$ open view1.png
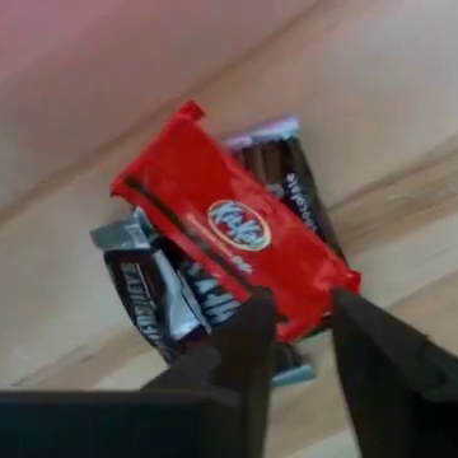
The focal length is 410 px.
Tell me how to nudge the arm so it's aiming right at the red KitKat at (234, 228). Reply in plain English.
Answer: You'd go 0.8 in left and 0.6 in up.
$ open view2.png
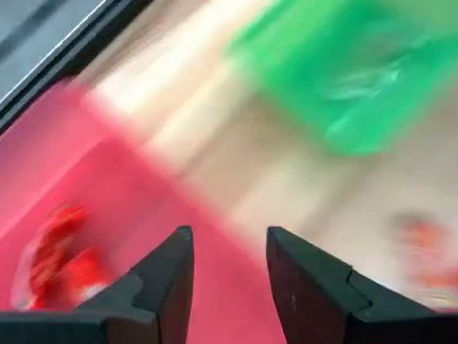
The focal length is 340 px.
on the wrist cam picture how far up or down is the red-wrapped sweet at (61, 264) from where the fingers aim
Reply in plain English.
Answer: It's 3.4 in down.
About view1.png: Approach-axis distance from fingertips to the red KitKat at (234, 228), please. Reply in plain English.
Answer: Around 0.7 in to go.
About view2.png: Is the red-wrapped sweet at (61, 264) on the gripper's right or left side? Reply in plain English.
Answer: Should be left.
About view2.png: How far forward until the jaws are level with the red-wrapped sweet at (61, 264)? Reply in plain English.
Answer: The red-wrapped sweet at (61, 264): 4.5 in.
